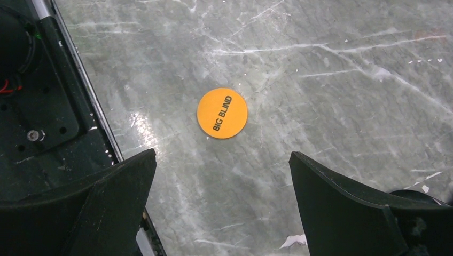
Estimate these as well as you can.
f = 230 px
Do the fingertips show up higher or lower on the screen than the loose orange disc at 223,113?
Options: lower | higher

lower

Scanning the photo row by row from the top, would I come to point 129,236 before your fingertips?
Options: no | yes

no

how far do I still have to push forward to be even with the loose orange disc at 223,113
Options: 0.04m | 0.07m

0.07m

